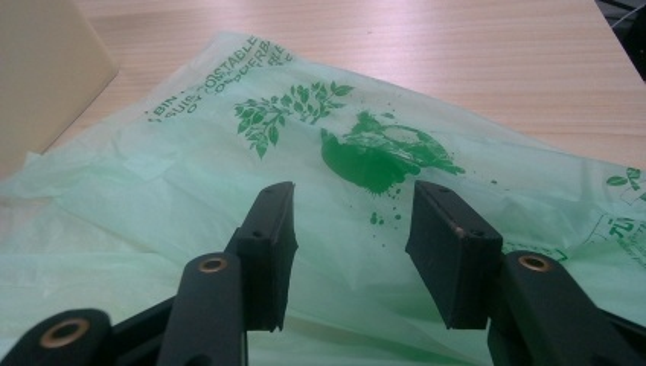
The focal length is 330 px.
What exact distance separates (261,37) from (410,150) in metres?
0.195

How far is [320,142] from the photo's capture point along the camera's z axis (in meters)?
0.163

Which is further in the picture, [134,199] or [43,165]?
[43,165]

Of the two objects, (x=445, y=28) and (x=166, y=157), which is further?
(x=445, y=28)

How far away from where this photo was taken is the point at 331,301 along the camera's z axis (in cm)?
11.9

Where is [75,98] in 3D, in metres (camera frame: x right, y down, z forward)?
(-0.192, -0.066, 0.255)

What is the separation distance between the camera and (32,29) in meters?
0.224

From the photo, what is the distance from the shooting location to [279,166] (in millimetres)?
166

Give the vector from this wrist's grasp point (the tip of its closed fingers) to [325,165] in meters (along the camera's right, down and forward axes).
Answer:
(-0.008, -0.015, 0.044)

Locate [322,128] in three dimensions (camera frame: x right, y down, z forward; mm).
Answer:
(0, -28, 168)

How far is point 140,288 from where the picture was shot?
151mm

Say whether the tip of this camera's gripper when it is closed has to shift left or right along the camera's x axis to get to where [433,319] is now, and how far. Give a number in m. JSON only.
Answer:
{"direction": "right", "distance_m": 0.024}

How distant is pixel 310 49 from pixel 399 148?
0.143m

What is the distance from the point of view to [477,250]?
2.72 inches

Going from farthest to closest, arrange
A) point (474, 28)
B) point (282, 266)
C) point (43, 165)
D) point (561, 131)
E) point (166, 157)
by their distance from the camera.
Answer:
1. point (474, 28)
2. point (43, 165)
3. point (166, 157)
4. point (561, 131)
5. point (282, 266)

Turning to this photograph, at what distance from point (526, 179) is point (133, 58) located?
1.090 feet

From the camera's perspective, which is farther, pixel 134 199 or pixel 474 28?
pixel 474 28

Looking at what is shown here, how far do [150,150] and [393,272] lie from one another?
0.544 feet

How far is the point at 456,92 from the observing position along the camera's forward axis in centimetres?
19.9

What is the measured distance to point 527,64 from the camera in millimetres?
204

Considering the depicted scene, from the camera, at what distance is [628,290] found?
0.115m

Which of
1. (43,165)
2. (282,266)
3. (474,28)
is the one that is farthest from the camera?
(474,28)

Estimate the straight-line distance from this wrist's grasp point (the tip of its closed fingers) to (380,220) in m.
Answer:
0.019

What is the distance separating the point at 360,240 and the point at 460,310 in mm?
47

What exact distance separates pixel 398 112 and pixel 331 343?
127 millimetres

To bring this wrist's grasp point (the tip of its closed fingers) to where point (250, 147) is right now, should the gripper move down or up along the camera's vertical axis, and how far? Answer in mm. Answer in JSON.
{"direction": "up", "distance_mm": 26}

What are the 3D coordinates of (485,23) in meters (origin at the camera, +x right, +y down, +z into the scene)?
(0.119, -0.117, 0.240)
